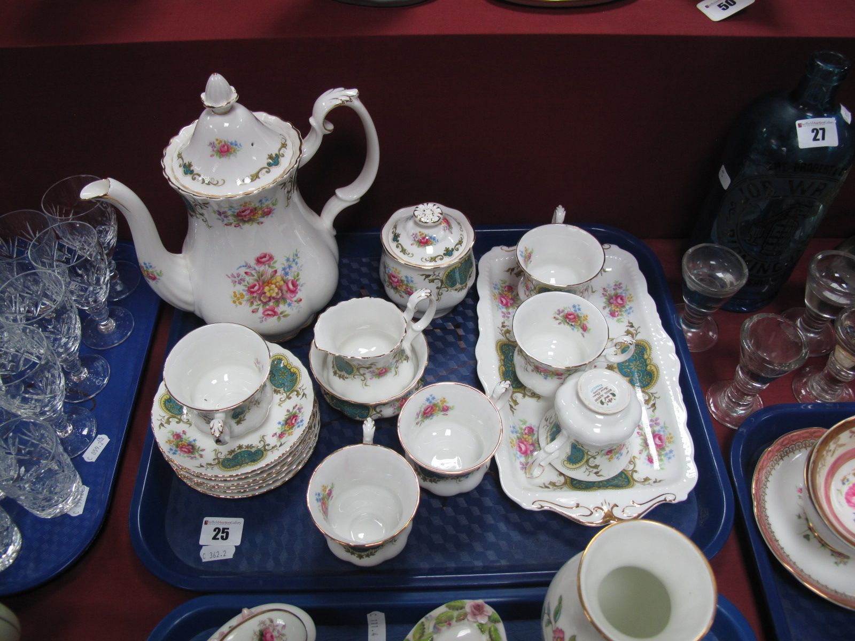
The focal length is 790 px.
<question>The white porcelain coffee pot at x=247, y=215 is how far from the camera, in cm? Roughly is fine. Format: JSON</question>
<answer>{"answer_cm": 59}</answer>
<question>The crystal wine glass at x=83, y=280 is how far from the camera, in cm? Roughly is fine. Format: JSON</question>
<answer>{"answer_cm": 68}</answer>
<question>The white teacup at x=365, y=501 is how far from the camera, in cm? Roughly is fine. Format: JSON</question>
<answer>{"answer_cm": 60}</answer>
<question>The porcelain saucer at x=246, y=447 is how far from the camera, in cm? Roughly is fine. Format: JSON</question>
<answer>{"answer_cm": 60}</answer>
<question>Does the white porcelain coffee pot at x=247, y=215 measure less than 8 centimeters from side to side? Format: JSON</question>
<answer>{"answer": false}</answer>
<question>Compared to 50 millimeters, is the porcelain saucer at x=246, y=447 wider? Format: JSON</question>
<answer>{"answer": true}</answer>
